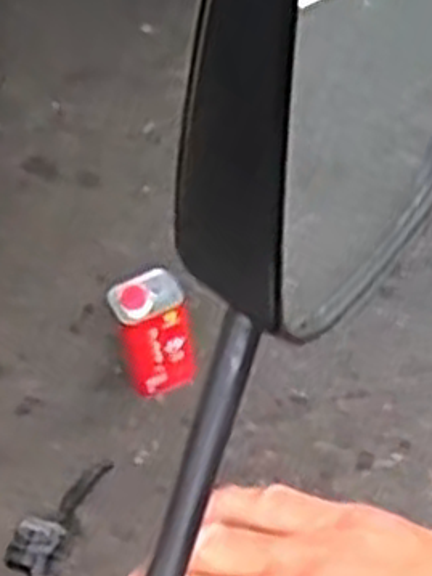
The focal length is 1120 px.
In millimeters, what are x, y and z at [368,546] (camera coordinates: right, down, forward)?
(49, 84, 354)

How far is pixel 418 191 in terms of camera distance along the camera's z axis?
0.272m

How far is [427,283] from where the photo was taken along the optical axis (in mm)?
1653

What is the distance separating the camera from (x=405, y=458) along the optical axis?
1.545 m

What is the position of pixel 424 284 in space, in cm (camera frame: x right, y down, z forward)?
(31.1, -0.4, 165.3)

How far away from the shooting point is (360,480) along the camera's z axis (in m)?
1.523

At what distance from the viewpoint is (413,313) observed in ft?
5.348

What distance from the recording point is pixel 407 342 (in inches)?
63.51

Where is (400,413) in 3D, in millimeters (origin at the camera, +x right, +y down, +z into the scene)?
(264, 179, 1576)

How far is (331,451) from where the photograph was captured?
60.93 inches

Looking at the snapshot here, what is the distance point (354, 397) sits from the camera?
1.587m

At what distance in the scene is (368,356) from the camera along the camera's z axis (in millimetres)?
1609
